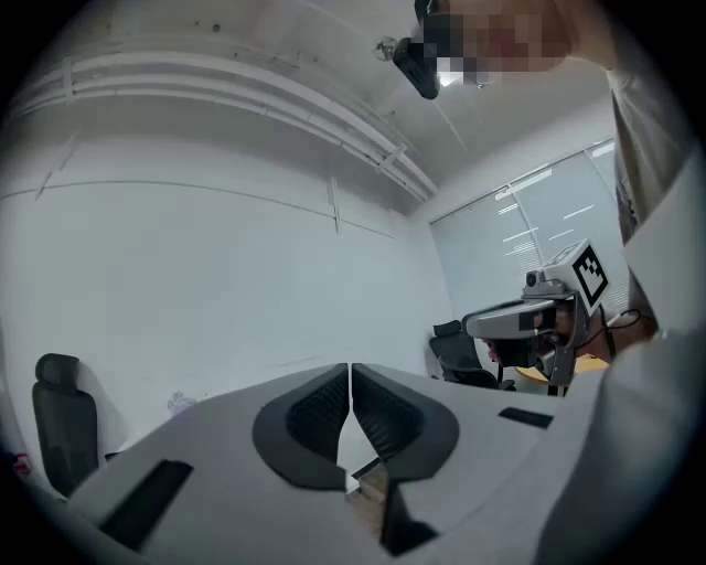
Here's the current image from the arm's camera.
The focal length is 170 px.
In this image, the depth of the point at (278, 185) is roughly 41.7 in.
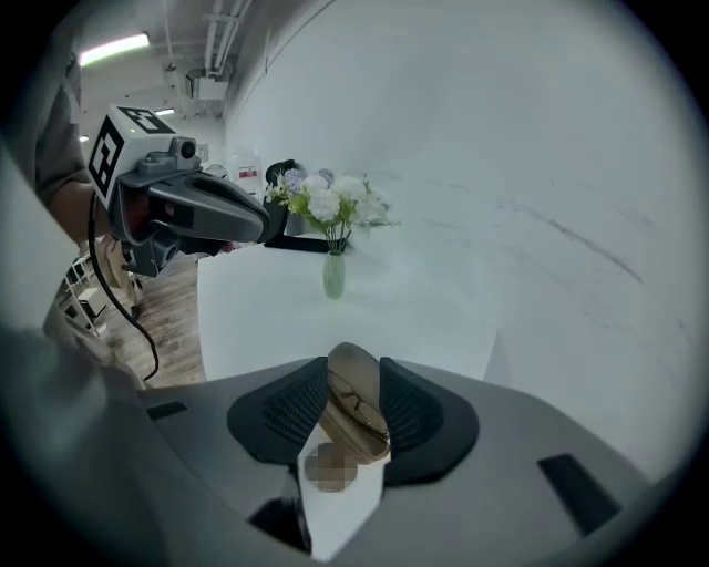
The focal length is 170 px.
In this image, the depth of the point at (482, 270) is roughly 14.6 in.
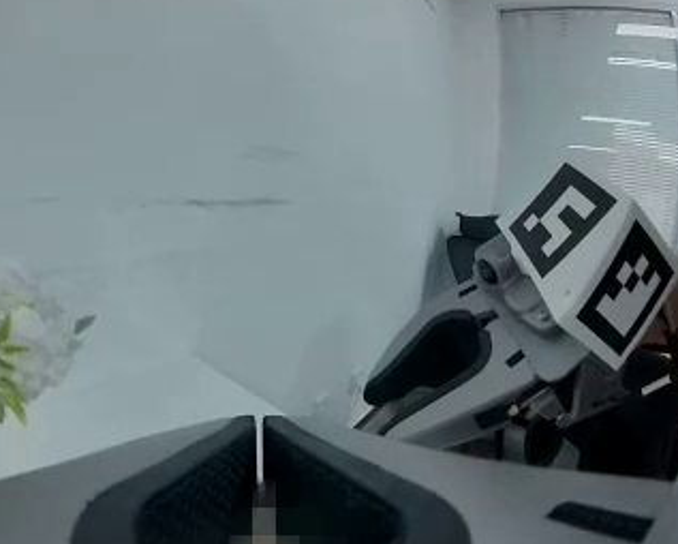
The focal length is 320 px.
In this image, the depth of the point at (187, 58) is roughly 17.2 in.
